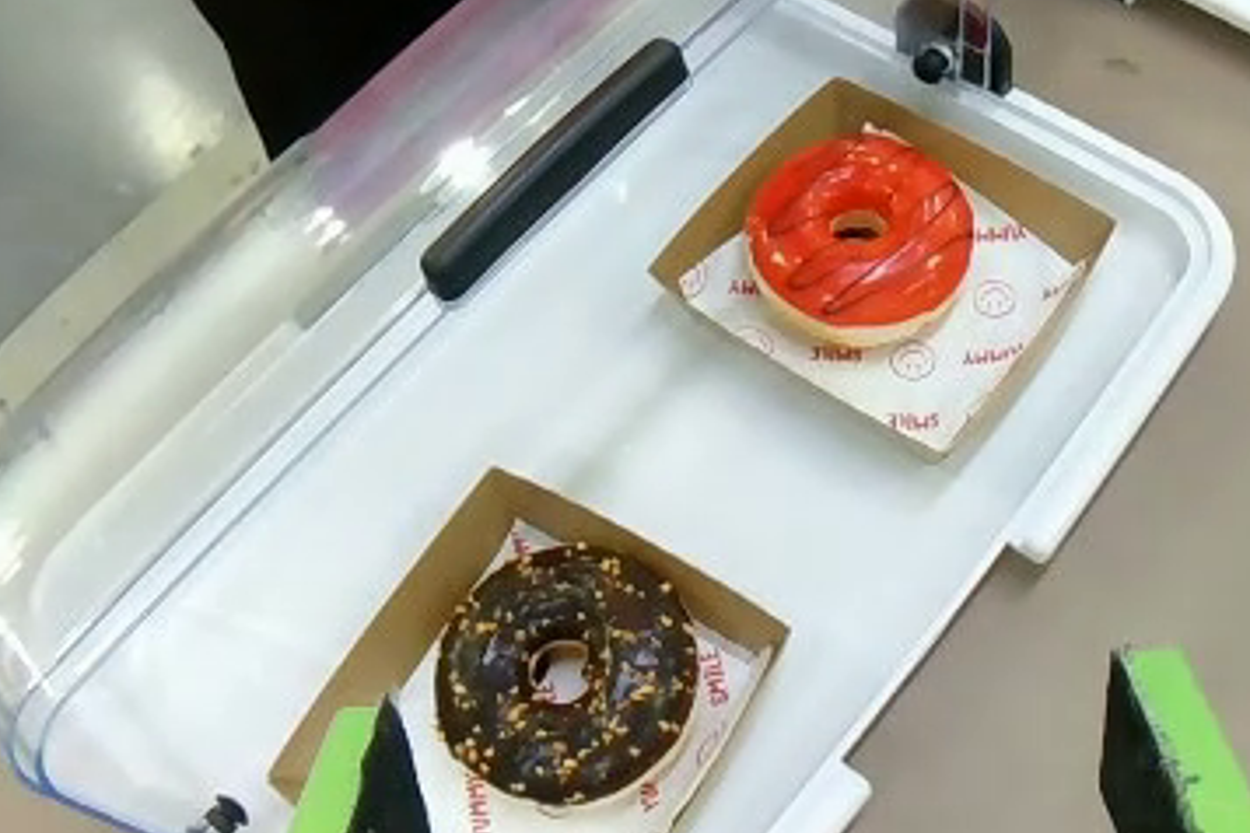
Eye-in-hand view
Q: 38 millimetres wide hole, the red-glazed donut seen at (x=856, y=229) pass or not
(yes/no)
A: No.
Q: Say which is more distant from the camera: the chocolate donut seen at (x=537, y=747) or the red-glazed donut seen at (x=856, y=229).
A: The red-glazed donut.
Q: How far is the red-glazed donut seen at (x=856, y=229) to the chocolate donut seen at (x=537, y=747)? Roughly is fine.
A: About 239 millimetres.
